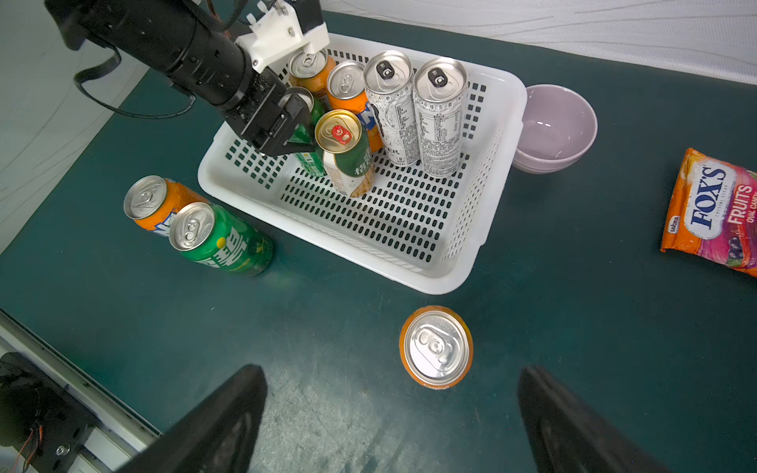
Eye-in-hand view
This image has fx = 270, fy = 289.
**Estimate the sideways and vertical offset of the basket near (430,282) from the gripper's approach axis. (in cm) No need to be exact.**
Shift 4 centimeters right and 7 centimeters down.

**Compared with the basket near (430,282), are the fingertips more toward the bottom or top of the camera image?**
The fingertips are closer to the bottom edge than the basket near (430,282).

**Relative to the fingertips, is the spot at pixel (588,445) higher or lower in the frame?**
The spot at pixel (588,445) is lower in the frame.

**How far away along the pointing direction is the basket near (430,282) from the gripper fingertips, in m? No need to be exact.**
That'd be 0.14 meters.

